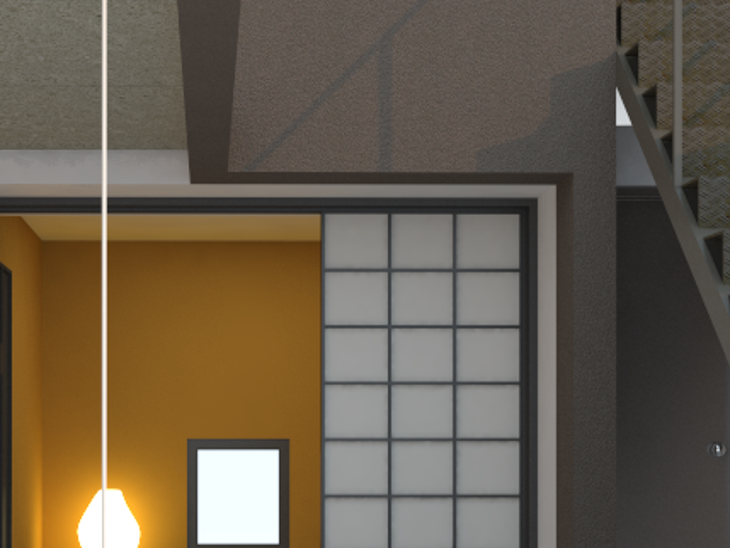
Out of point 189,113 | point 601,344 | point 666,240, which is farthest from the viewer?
point 666,240

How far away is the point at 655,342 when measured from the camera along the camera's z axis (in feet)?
22.1

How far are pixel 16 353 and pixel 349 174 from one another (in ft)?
9.04

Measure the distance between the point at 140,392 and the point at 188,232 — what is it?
1.09 m

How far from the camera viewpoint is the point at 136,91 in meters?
5.35

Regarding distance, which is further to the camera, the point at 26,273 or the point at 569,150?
the point at 26,273

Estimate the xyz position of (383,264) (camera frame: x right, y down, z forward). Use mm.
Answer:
(82, -39, 6999)

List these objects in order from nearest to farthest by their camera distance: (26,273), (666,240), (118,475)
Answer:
(666,240), (26,273), (118,475)

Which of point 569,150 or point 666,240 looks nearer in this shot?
point 569,150

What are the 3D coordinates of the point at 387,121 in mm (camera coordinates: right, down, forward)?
(84, -616, 6270)

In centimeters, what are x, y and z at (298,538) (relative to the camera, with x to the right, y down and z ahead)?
(-42, 169, 949)

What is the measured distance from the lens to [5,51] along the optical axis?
477 centimetres

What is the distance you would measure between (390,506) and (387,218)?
1.32 m

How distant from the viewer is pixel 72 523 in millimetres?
9351

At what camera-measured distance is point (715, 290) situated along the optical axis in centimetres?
510

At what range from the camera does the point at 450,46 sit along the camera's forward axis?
6327 millimetres

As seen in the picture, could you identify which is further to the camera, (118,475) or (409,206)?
(118,475)

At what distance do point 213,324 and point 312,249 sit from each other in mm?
793

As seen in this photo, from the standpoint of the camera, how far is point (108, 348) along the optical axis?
31.1 ft

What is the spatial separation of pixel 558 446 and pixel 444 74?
1636 mm

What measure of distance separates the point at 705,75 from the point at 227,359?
13.9 feet

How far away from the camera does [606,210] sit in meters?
6.33

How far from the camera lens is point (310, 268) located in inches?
381
